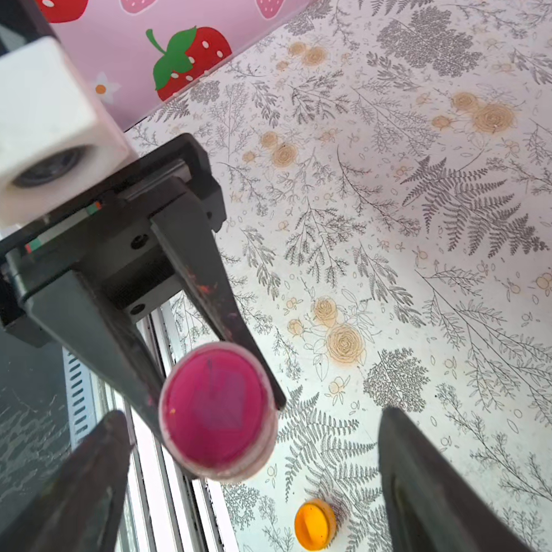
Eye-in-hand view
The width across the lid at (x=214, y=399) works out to 29 millimeters.
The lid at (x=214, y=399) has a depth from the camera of 103 millimeters.
